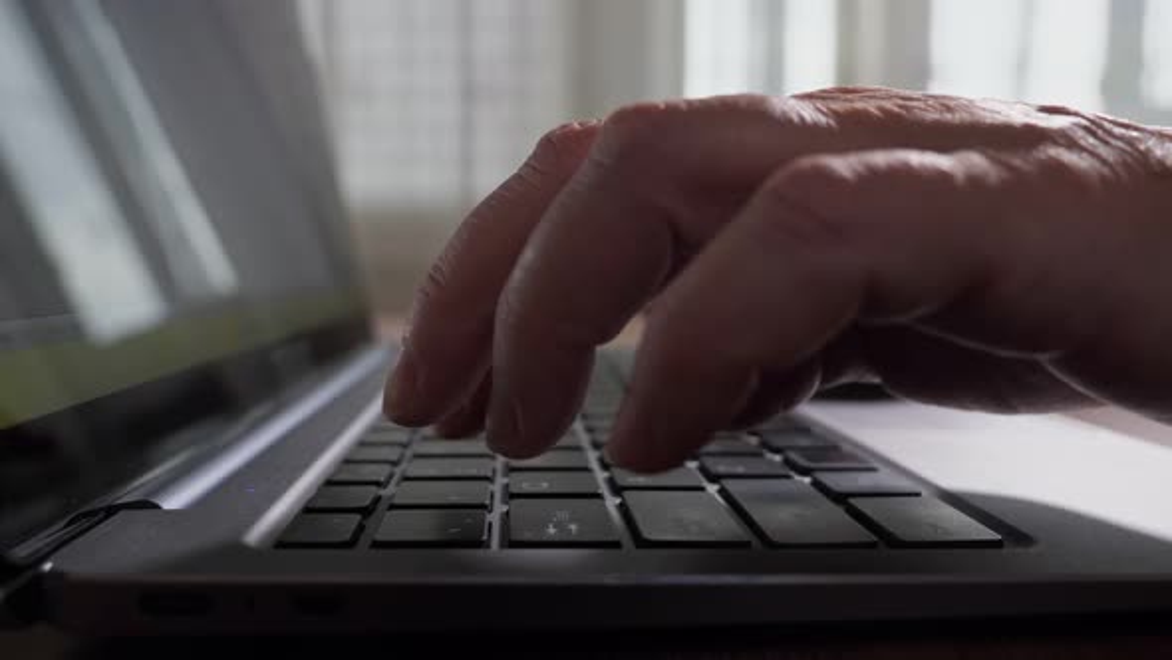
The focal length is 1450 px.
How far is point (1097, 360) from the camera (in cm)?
19.0
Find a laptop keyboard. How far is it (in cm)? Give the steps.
Position in the image: (624, 505)
Edge pixels: (314, 494), (1000, 535)
Apparent span = √((1000 − 314)² + (535 − 494)²) = 687 px
Physical span ≈ 10.2 cm
Distance from the camera = focal length × physical span / apparent span = 1450 × 10.2 / 687 = 21.5 cm
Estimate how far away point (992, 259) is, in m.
0.18
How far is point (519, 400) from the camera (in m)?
0.21
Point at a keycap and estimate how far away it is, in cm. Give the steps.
Position in the image: (795, 513)
Edge pixels: (722, 486), (875, 543)
Apparent span = √((875 − 722)² + (543 − 486)²) = 163 px
Physical span ≈ 2.3 cm
Distance from the camera = focal length × physical span / apparent span = 1450 × 2.3 / 163 = 20.5 cm
